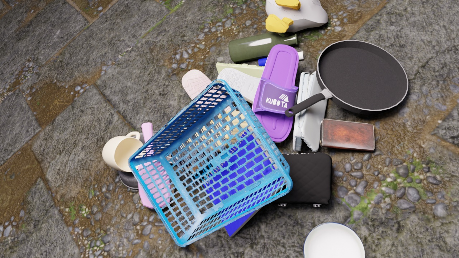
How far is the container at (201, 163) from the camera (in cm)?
74.1
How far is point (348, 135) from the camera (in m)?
0.780
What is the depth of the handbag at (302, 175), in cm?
77.9
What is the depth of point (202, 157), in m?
0.884
